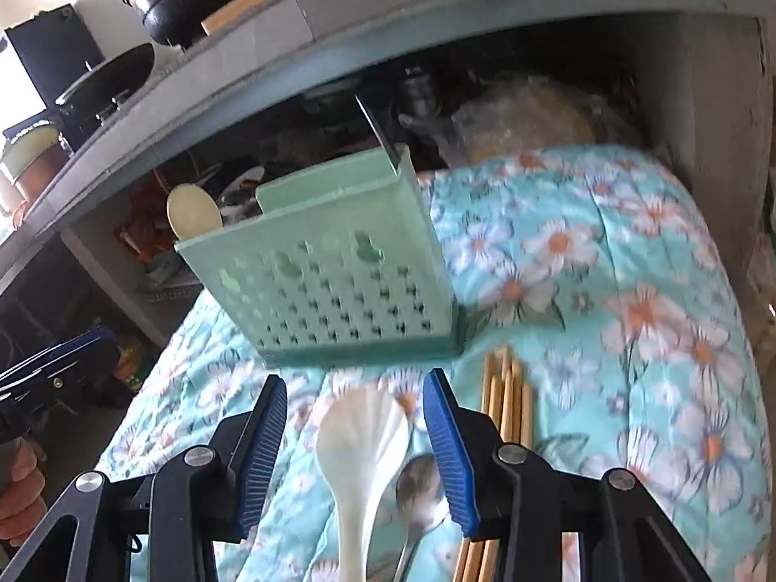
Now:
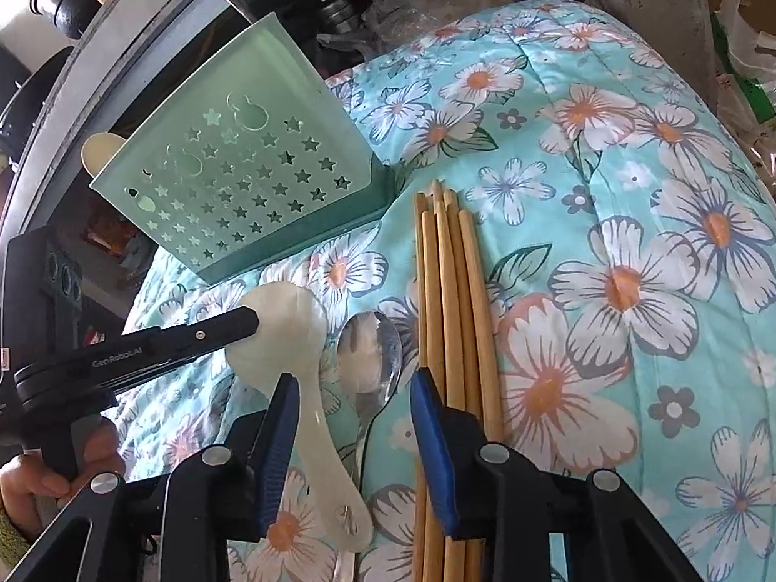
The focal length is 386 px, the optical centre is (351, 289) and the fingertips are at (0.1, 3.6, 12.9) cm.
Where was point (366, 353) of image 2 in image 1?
[425, 487]
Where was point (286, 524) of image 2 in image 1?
out of view
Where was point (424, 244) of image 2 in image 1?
[490, 407]
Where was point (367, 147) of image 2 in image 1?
[450, 288]
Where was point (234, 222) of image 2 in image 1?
[314, 326]
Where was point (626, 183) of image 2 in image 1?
[658, 399]
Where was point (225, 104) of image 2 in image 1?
[346, 235]
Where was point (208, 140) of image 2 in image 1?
[317, 258]
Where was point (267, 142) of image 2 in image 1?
[373, 277]
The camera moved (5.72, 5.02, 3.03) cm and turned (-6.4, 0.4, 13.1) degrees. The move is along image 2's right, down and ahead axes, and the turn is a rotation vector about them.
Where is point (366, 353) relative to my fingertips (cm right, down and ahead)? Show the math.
In image 1: (425, 487)
Lens distortion: too large to triangulate
Depth by eye ≈ 18.5 cm
Right of the camera = (x - centre x) · depth / focal length = (366 - 351) · 18.5 / 386 = 0.7 cm
Down from the camera = (y - centre y) · depth / focal length = (353 - 289) · 18.5 / 386 = 3.1 cm
From the fingertips = (right, down, depth) - fingertips = (0.7, 3.1, 18.5) - (0.1, 3.6, 12.9) = (0.6, -0.5, 5.6) cm
Between the fingers? no
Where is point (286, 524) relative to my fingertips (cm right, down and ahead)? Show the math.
In image 1: out of view, so can't triangulate
Depth by eye ≈ 16.0 cm
Right of the camera ≈ -3.2 cm
Down from the camera ≈ 11.4 cm
From the fingertips = (right, down, depth) - fingertips = (-3.2, 11.4, 16.0) - (0.1, 3.6, 12.9) = (-3.3, 7.8, 3.1) cm
Between the fingers? no
